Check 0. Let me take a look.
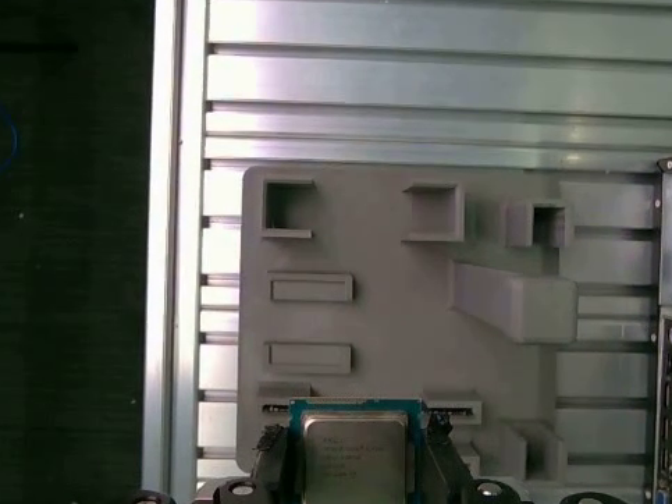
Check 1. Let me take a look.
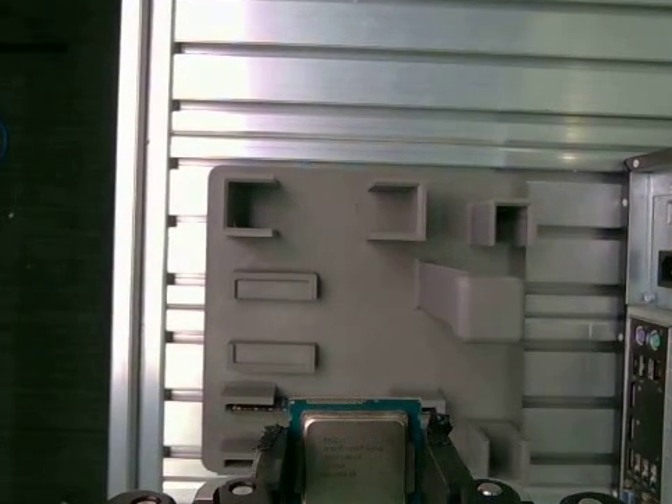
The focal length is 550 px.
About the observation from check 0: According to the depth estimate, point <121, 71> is 119.1 cm from the camera.
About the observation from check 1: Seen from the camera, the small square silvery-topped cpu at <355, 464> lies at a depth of 14.5 cm.
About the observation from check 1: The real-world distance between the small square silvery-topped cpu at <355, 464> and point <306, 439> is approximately 1.4 cm.
